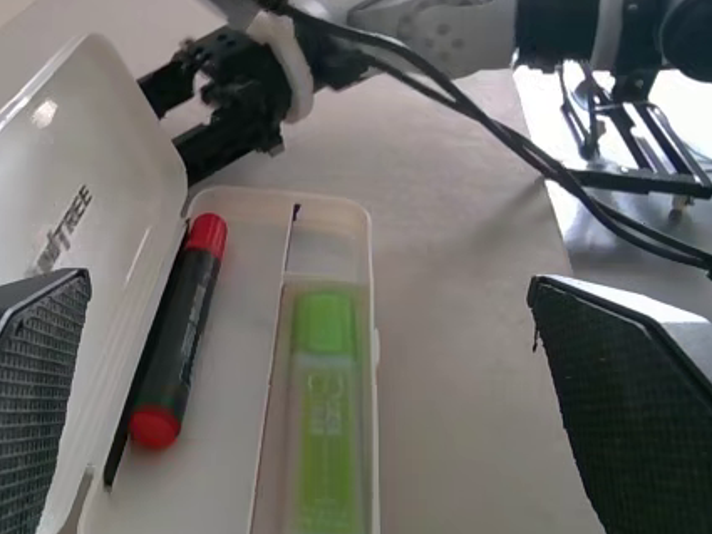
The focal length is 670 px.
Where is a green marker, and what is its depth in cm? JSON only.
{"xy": [325, 509], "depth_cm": 21.2}
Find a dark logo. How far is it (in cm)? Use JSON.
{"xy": [57, 241], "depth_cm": 24.3}
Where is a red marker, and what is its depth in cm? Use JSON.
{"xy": [165, 384], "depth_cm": 23.9}
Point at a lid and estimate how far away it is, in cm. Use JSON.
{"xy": [69, 179], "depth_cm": 25.8}
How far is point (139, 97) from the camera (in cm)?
30.1
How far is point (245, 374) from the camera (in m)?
0.26
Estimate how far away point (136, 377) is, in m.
0.24
